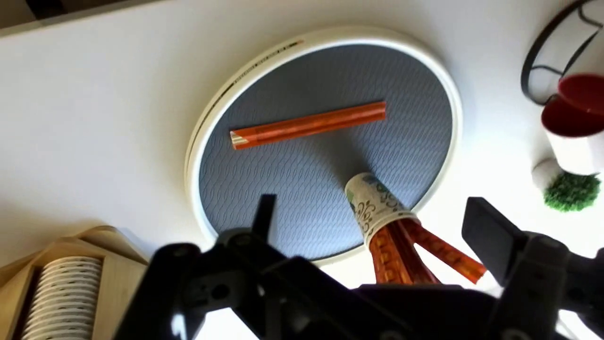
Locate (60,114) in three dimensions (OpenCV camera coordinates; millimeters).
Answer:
(-275, -64, 390)

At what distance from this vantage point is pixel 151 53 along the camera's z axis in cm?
38.1

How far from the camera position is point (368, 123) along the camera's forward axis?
0.512 meters

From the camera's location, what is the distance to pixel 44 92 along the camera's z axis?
37.3 cm

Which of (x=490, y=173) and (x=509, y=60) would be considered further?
(x=490, y=173)

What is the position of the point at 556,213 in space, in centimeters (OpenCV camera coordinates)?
(66.4, 11.0, 91.4)

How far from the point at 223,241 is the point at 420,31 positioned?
44.8 cm

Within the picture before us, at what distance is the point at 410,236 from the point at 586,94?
0.981ft

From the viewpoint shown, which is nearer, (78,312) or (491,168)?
(78,312)

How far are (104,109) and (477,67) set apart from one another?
0.524 m

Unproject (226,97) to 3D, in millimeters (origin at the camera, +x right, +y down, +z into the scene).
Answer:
(-93, -89, 415)

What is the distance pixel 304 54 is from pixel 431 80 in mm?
200

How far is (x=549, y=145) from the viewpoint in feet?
2.363

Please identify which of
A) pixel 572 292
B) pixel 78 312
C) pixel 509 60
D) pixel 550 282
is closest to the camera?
pixel 550 282

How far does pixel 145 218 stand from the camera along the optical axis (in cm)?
51.5

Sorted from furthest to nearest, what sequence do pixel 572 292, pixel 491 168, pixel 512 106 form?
1. pixel 491 168
2. pixel 512 106
3. pixel 572 292

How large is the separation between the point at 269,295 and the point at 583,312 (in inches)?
4.11

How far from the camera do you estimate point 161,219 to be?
0.526 meters

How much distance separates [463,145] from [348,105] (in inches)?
10.98

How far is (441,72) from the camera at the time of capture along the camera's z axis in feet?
1.619

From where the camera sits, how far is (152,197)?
496 millimetres

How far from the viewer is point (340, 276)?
0.778 meters

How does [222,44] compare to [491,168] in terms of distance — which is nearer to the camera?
[222,44]
